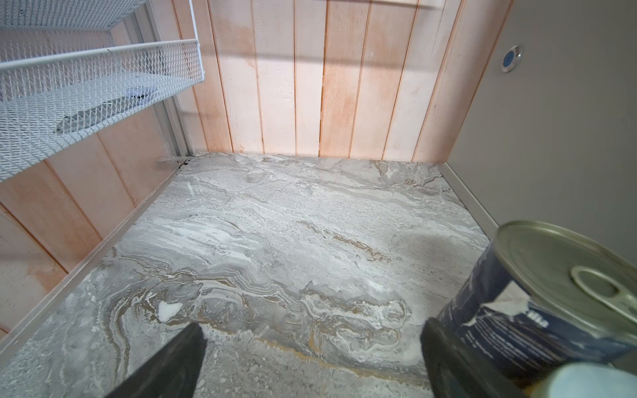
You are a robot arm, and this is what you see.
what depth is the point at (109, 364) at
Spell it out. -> Seventeen centimetres.
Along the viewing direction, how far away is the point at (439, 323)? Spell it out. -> Nine centimetres.
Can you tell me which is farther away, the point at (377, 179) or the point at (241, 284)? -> The point at (377, 179).
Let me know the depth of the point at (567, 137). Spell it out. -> Twenty-one centimetres.
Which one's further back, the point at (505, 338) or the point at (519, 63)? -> The point at (519, 63).
